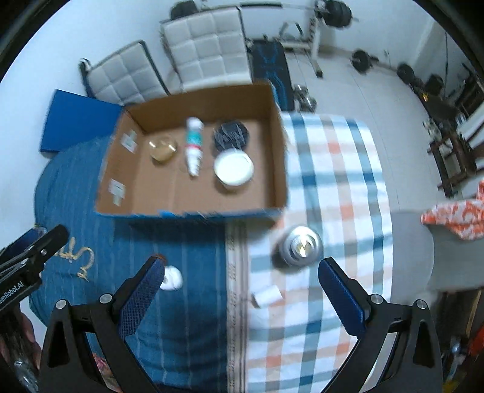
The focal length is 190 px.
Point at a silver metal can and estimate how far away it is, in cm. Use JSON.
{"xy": [300, 246], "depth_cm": 28.7}
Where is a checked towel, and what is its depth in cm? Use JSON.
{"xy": [332, 169], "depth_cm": 35.8}
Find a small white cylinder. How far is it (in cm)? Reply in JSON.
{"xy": [267, 294], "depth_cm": 29.1}
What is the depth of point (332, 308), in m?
0.291
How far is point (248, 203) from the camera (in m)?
0.356
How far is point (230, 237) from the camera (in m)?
0.349
